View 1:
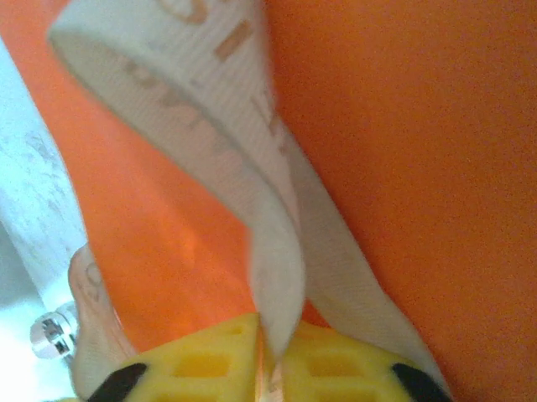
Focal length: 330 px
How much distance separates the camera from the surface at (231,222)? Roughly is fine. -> 4 inches
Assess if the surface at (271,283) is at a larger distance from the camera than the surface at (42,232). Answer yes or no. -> no
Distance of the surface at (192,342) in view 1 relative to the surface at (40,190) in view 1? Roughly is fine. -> 10 inches
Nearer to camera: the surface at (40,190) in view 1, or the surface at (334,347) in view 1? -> the surface at (334,347) in view 1
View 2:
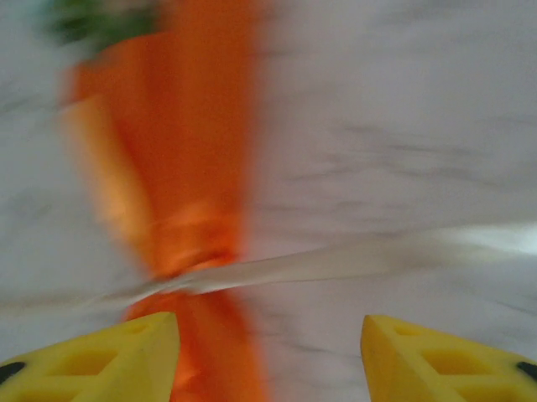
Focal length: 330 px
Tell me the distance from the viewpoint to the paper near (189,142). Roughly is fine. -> 10 inches
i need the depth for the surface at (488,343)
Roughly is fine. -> 8 inches
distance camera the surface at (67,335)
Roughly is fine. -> 13 inches
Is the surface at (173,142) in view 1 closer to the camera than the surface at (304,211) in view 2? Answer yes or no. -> yes
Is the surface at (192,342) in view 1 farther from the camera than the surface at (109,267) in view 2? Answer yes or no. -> no
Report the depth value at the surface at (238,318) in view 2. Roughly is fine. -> 10 inches
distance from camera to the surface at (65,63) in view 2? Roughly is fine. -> 15 inches
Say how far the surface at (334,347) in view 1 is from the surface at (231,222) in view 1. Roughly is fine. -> 2 inches
